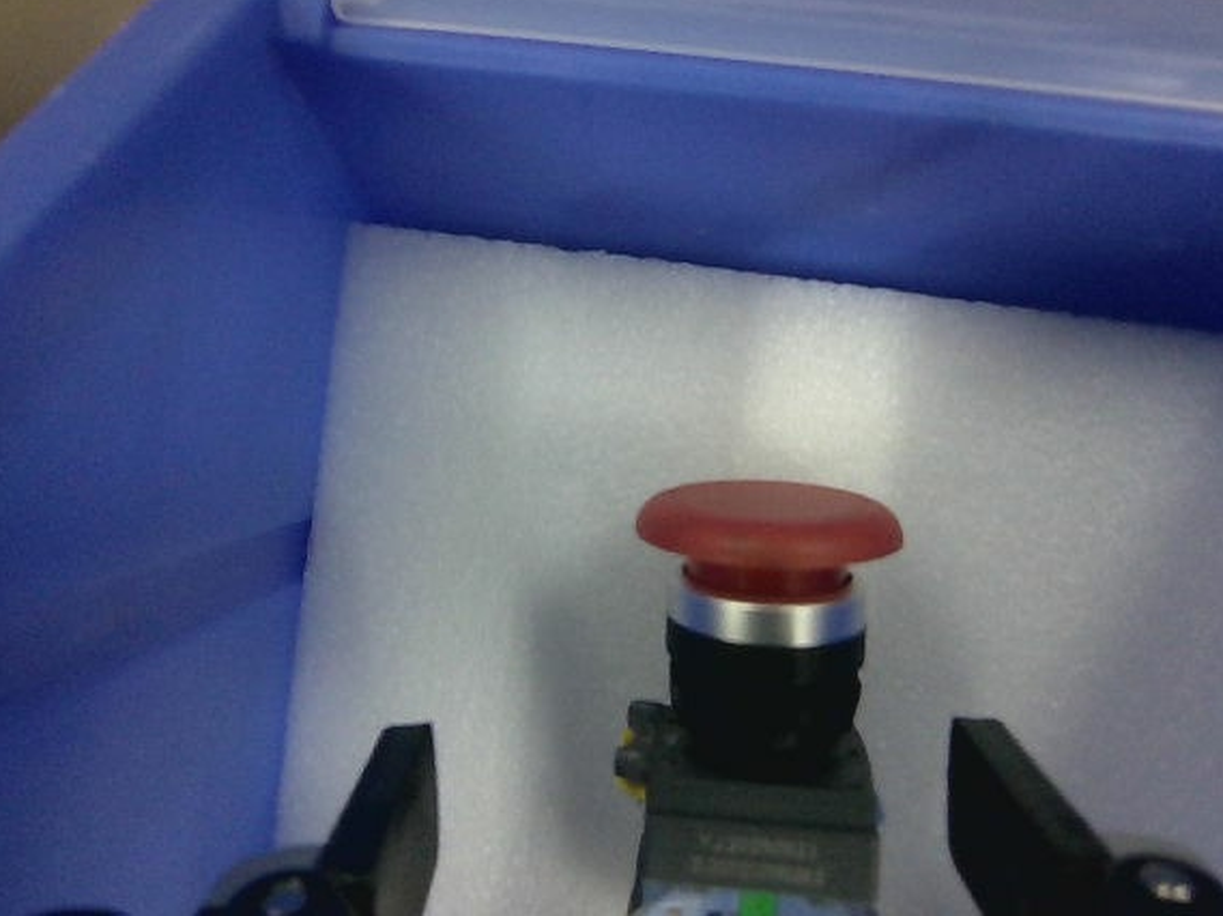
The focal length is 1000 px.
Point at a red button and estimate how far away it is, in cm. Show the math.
Pixel: (755, 540)
Edge pixels: (638, 535), (898, 548)
Size in pixels = sqrt((898 - 638)**2 + (548 - 535)**2) = 260 px
True size ~ 4.0 cm
Depth = focal length * true size / size in pixels = 1000 * 4.0 / 260 = 15.4 cm
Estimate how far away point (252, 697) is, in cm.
16.0
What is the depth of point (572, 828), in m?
0.173
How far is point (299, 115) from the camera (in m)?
0.147
